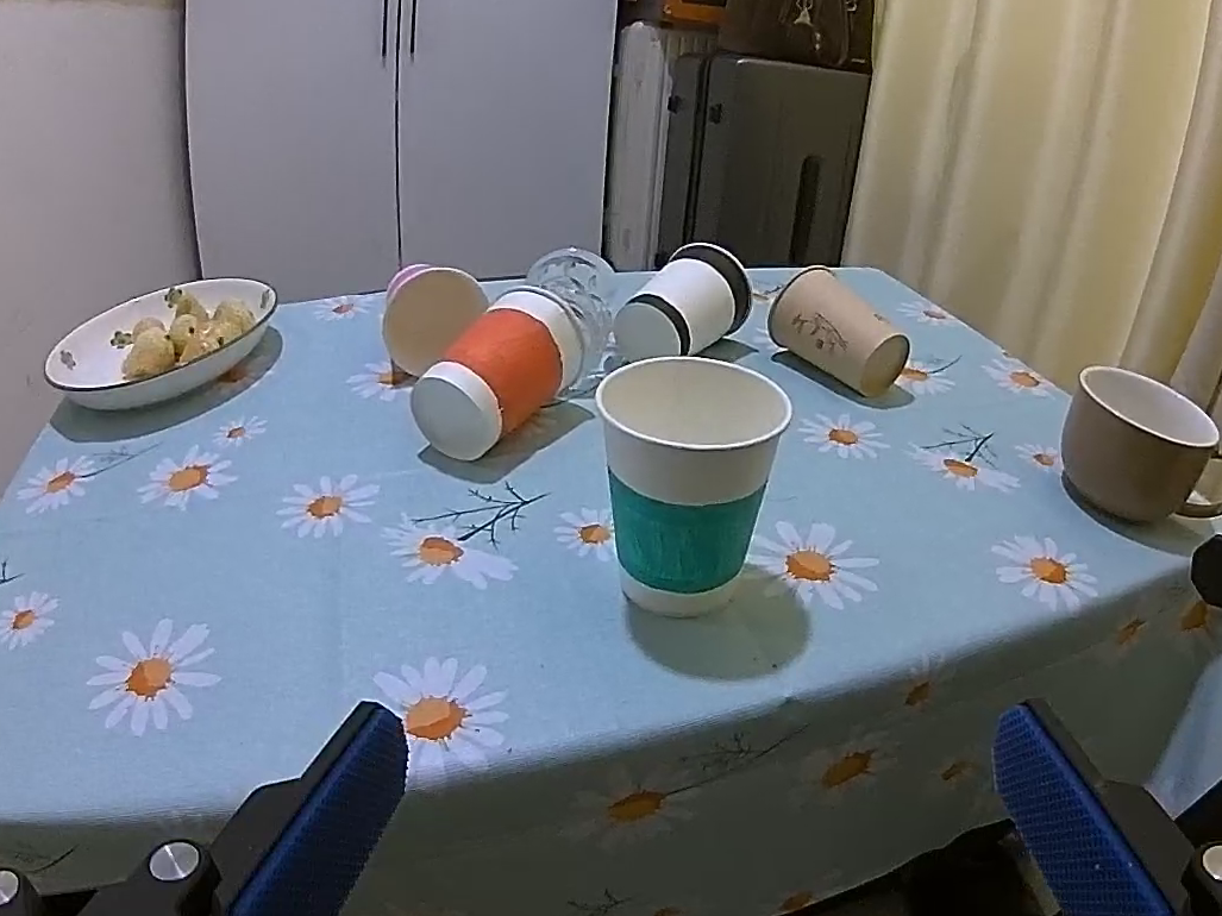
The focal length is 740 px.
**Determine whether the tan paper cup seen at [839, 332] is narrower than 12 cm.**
Yes.

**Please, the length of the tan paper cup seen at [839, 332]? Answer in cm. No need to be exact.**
~11 cm.

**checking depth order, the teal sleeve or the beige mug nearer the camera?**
The teal sleeve.

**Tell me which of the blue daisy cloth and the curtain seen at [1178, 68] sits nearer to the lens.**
The blue daisy cloth.

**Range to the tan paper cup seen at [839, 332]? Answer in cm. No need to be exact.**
~49 cm.

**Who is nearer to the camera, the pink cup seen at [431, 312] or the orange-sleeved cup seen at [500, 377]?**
The orange-sleeved cup.

